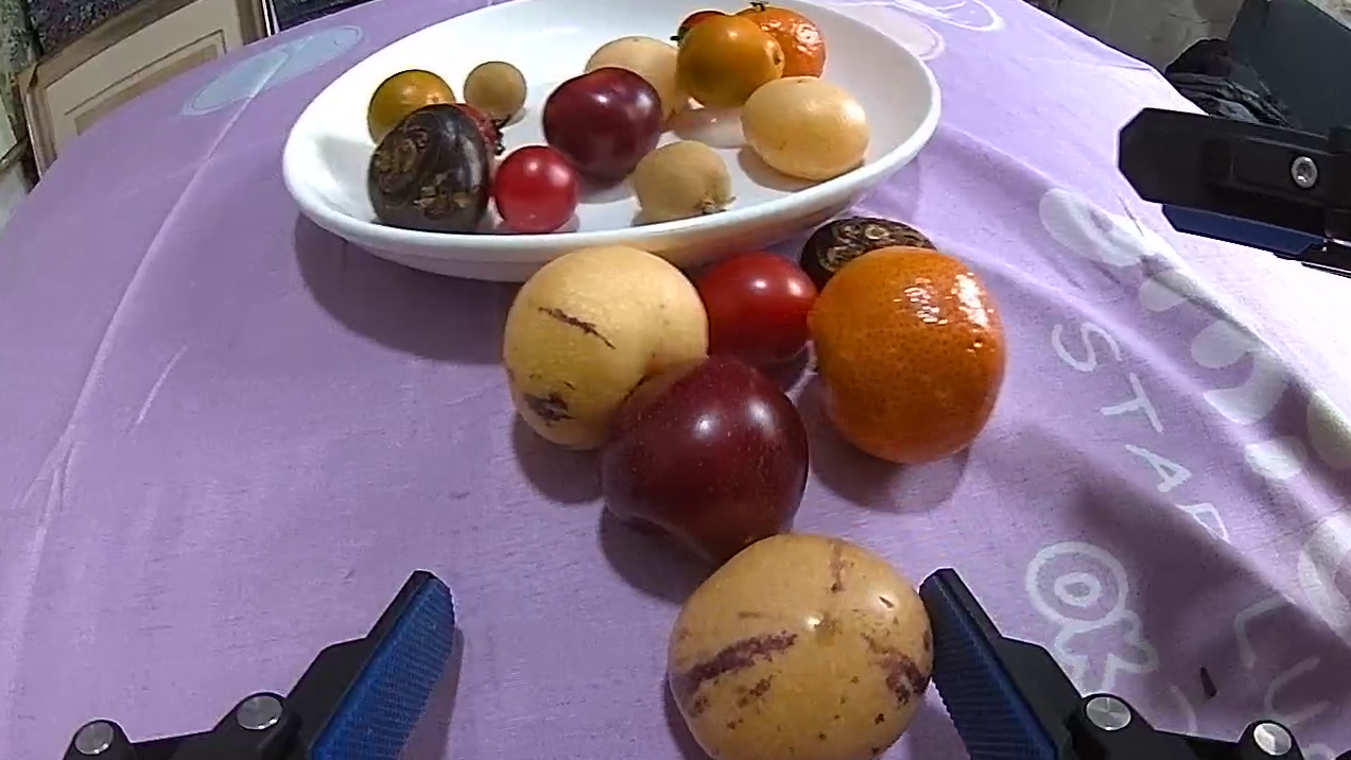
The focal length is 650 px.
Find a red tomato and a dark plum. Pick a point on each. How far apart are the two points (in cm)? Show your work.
Red tomato: at (756, 306), depth ≈ 15.5 cm
Dark plum: at (707, 452), depth ≈ 11.6 cm
Gap in the image plane ≈ 3.4 cm
Depth gap = 15.5 - 11.6 = 3.9 cm
Distance = sqrt(gap in the image plane^2 + depth gap^2) = sqrt(3.4^2 + 3.9^2) = 5.2 cm
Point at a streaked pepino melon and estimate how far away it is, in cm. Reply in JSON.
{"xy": [798, 654], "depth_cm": 9.1}
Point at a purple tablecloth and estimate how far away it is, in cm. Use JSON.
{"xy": [150, 421], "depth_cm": 16.7}
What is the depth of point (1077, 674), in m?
0.114
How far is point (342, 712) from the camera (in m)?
0.071
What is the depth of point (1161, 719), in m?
0.104
